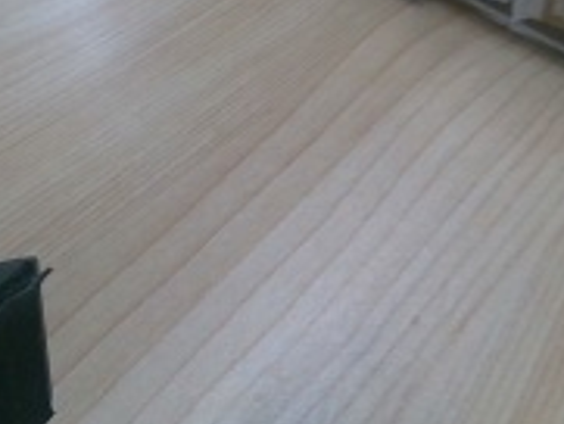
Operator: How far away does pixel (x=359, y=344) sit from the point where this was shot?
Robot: Roughly 16 cm.
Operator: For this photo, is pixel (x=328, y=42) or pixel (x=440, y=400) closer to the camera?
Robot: Pixel (x=440, y=400).
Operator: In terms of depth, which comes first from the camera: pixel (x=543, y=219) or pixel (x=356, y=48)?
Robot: Pixel (x=543, y=219).
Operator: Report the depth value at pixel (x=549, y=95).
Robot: Roughly 21 cm.
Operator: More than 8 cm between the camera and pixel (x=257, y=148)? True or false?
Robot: True.
